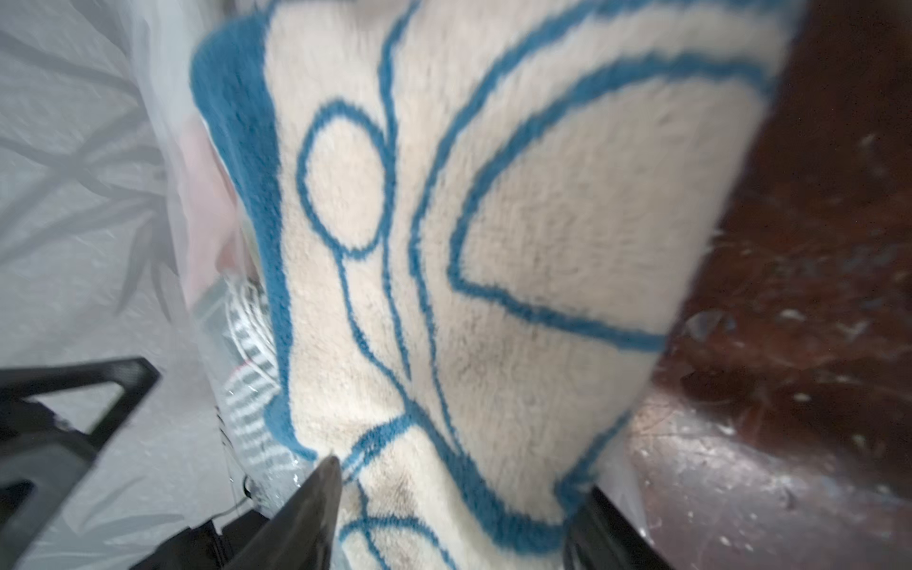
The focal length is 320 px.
**To aim straight at the cloth at (482, 161), how far up or down in the gripper frame should the gripper travel?**
8 cm up relative to the gripper axis.

**For this image, determine the depth of the cloth at (482, 161).**
About 7 cm.

